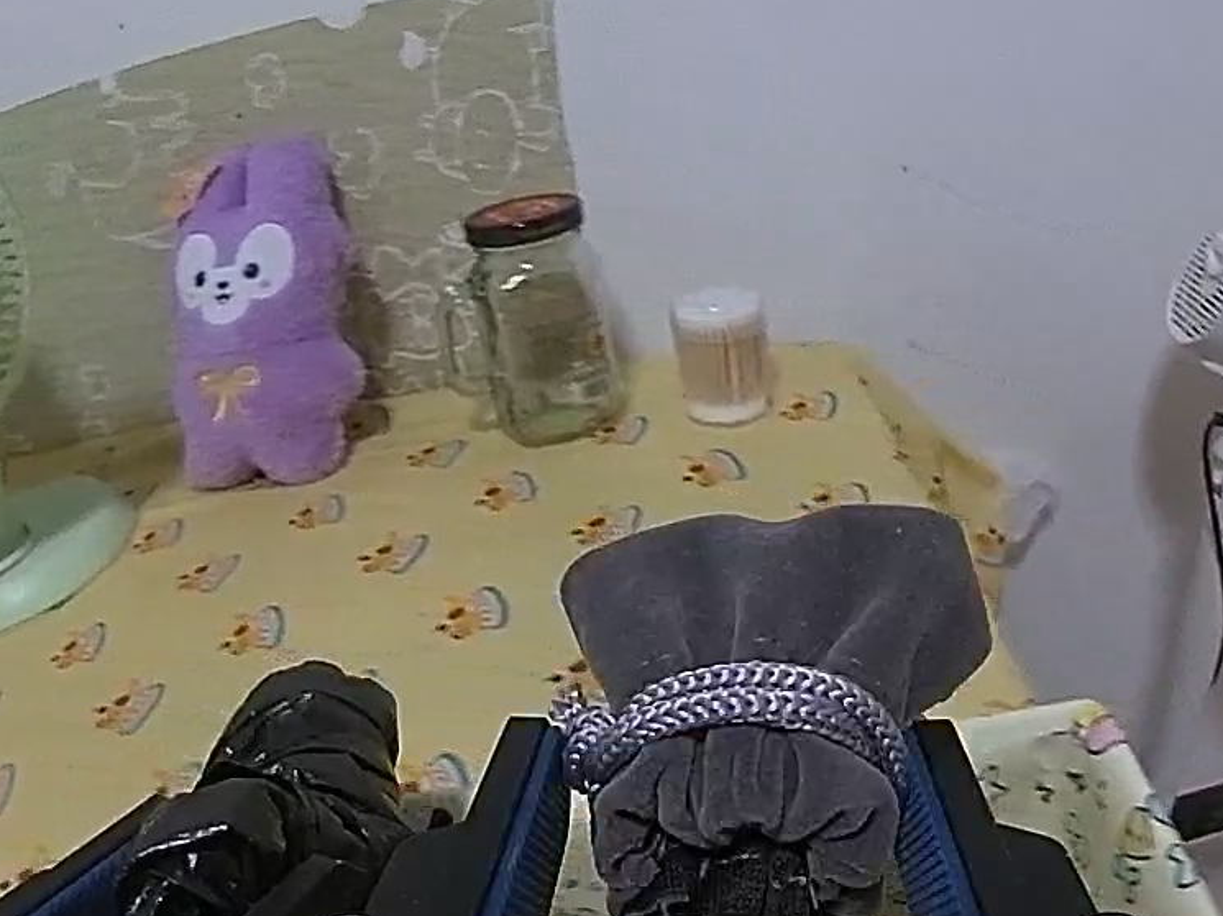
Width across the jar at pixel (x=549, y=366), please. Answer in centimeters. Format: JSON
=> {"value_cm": 7.8}
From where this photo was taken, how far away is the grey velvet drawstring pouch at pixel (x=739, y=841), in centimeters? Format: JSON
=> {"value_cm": 10.3}
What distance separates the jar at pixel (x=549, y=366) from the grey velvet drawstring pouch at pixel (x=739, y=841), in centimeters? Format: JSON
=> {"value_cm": 51.8}
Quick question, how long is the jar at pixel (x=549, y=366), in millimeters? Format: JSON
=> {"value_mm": 151}
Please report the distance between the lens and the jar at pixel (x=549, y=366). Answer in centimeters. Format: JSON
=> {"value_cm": 59.7}
